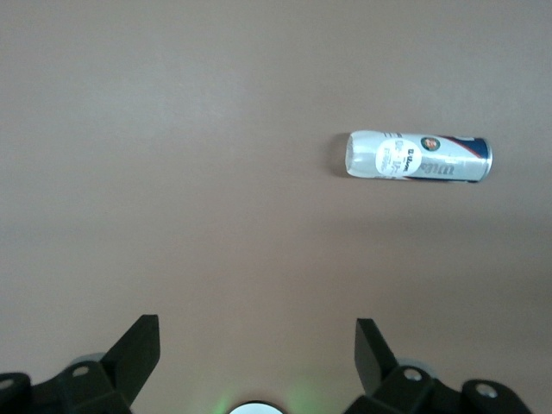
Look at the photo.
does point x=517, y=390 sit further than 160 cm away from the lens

no

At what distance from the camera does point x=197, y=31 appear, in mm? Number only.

542

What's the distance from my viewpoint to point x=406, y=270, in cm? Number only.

62.6

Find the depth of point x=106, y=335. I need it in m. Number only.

0.675

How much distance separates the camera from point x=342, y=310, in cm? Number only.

64.8

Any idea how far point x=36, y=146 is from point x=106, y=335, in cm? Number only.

38.9

